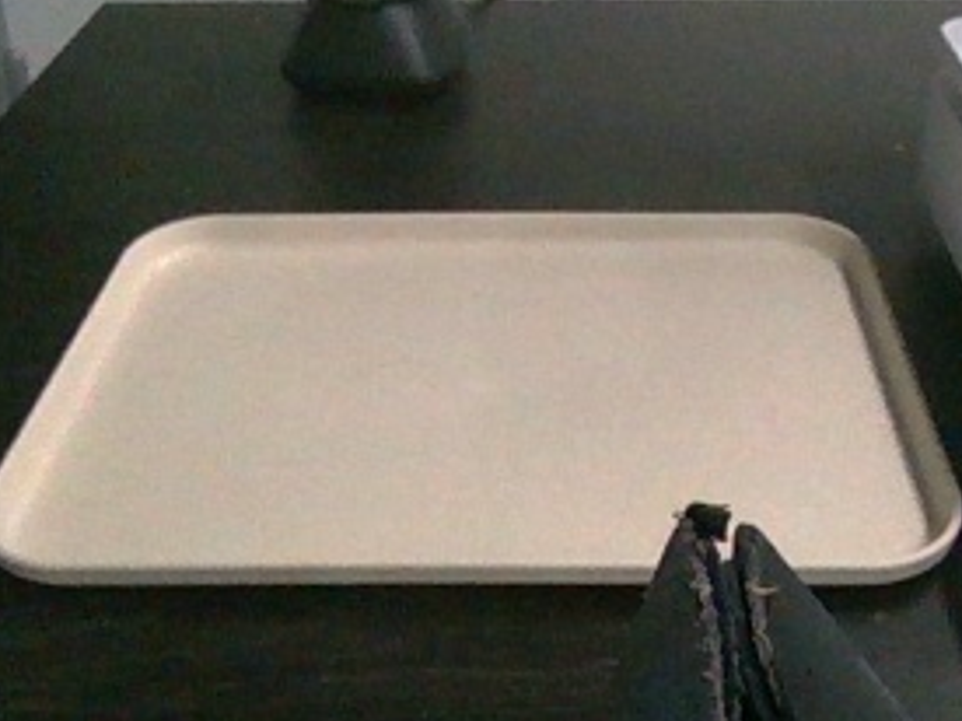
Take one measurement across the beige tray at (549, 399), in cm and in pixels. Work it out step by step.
Actual size ≈ 30.1 cm
Edge pixels: (43, 399), (918, 399)
Apparent size = 918 - 43 = 875 px
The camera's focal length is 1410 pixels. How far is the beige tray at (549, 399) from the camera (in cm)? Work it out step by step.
Depth = focal length · actual size / apparent size = 1410 · 30.1 / 875 = 48.5 cm
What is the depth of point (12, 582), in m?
0.420
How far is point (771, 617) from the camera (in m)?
0.087
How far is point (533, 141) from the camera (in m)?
0.690
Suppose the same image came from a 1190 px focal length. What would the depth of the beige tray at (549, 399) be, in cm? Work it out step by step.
Depth = focal length · actual size / apparent size = 1190 · 30.1 / 875 = 40.9 cm
